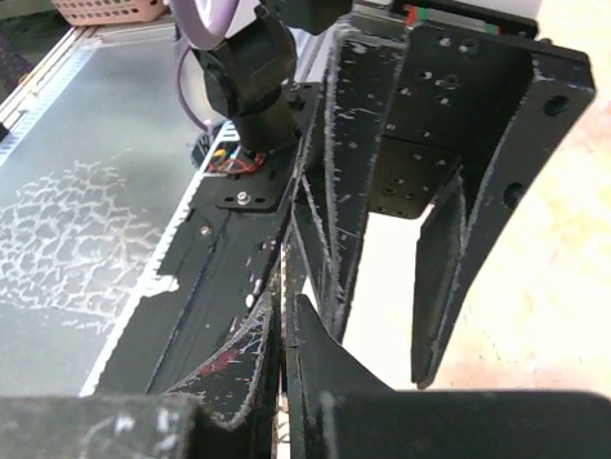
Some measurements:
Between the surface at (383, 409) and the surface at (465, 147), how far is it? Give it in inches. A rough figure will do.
7 in
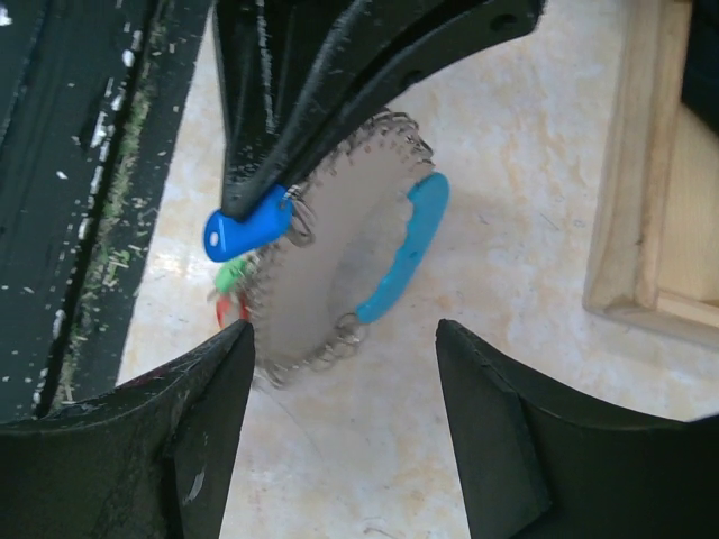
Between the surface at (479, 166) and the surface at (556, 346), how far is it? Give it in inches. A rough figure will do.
6 in
